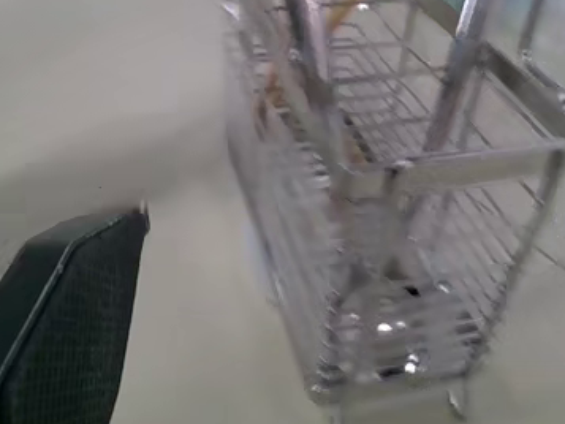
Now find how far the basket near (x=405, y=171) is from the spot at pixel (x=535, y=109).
Straight-line distance, the spot at pixel (x=535, y=109) to the basket near (x=405, y=171): 0.064 m.
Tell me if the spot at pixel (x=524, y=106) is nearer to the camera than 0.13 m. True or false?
False.
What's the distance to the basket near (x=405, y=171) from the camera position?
From the viewpoint of this photo, the basket near (x=405, y=171) is 0.179 m away.
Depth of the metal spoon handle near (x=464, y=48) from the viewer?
The distance from the camera to the metal spoon handle near (x=464, y=48) is 0.229 m.
